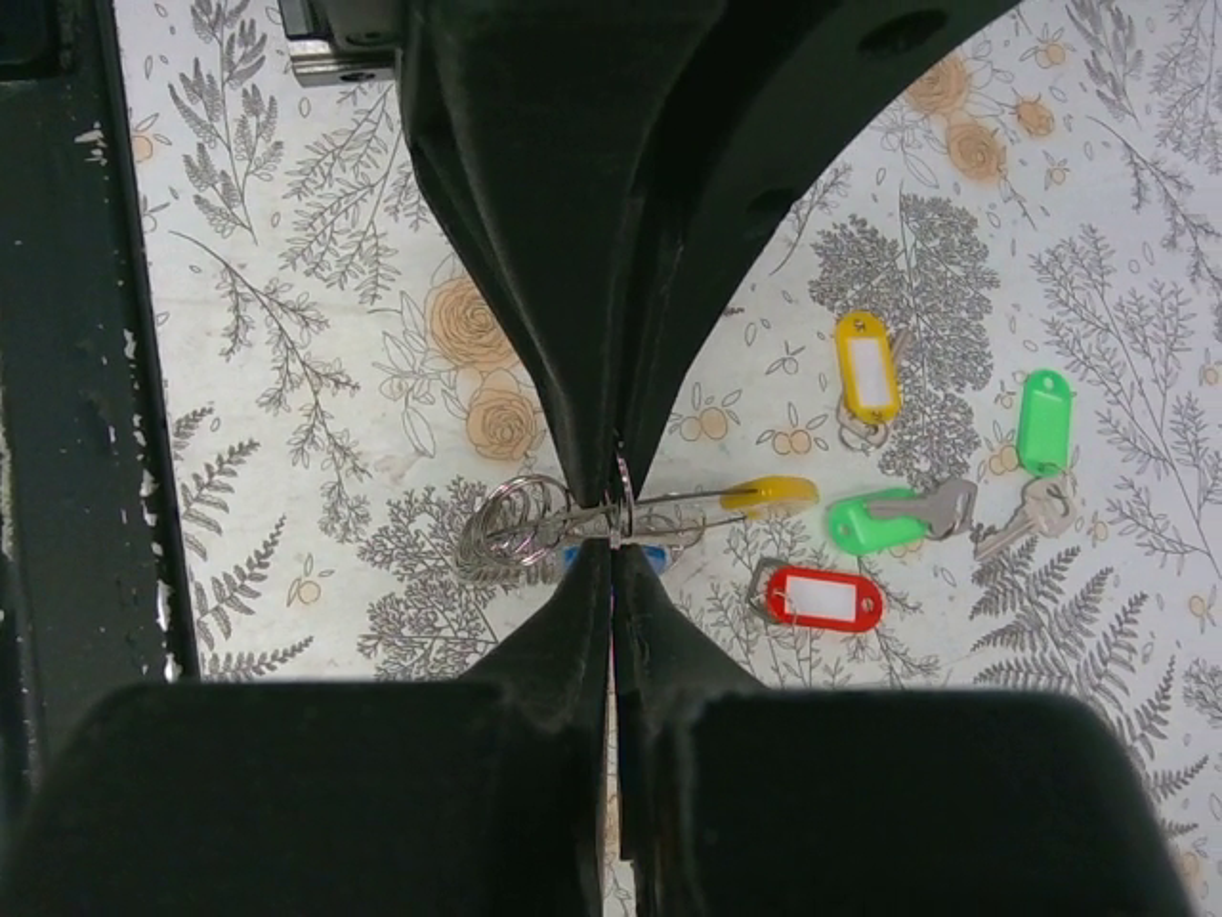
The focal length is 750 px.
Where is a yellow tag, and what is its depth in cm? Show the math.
Pixel: (867, 367)
Opposite edges: (856, 311), (876, 422)
Size in pixels = √((876 - 856)² + (422 - 311)²) = 113 px
Physical size ≈ 4.8 cm
Depth = focal length × physical size / size in pixels = 750 × 4.8 / 113 = 31.9 cm
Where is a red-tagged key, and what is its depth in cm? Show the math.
Pixel: (808, 597)
Opposite edges: (820, 626), (829, 571)
Size in pixels = √((829 - 820)² + (626 - 571)²) = 56 px
Physical size ≈ 2.1 cm
Depth = focal length × physical size / size in pixels = 750 × 2.1 / 56 = 28.1 cm
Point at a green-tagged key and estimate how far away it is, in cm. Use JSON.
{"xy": [1045, 415], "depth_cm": 31.8}
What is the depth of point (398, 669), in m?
0.259
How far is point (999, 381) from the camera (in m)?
0.320
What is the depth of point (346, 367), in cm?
27.1
